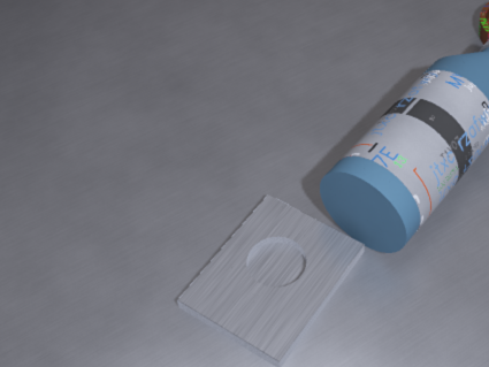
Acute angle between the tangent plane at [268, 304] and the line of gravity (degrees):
90
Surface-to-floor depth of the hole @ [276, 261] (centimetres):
0.7
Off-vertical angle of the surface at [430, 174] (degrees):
41
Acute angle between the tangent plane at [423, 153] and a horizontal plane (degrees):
28
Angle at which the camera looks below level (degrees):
51
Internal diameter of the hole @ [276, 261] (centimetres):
3.6
